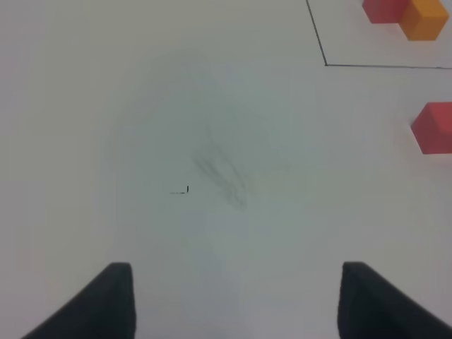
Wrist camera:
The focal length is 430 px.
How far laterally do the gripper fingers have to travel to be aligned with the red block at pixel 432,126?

Should be 0.215 m to the right.

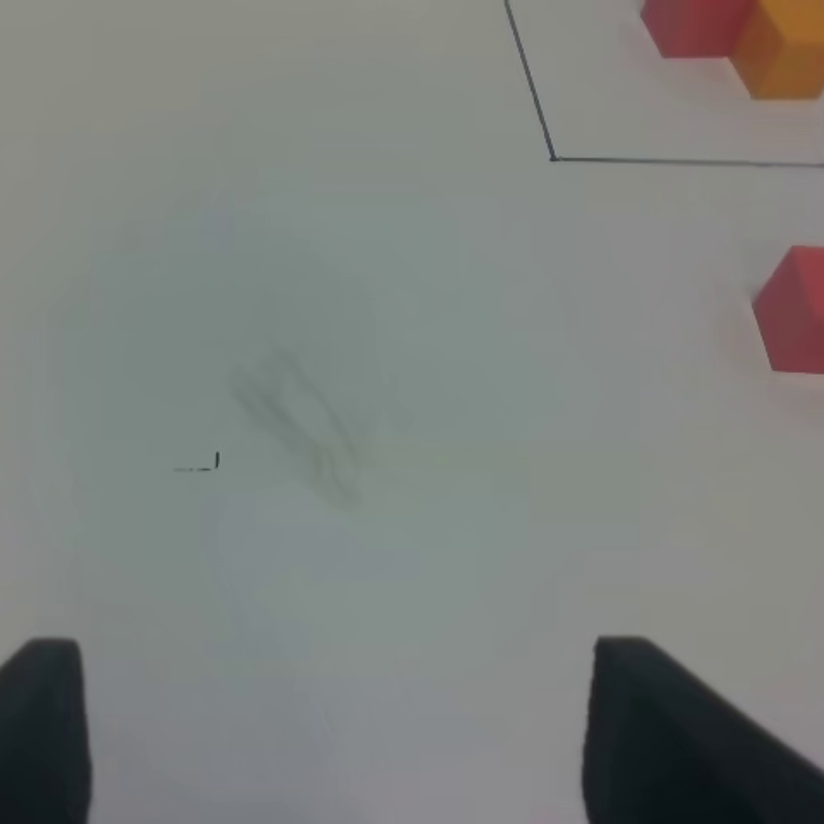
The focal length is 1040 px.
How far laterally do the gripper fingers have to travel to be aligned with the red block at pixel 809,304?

Should be 0.202 m to the right.

